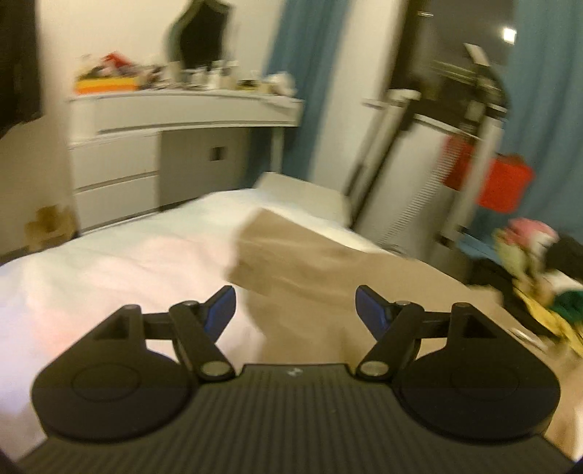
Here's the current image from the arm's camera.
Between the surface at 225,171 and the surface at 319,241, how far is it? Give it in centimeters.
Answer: 164
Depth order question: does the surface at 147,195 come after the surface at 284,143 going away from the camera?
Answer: No.
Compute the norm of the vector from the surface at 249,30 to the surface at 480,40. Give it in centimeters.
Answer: 136
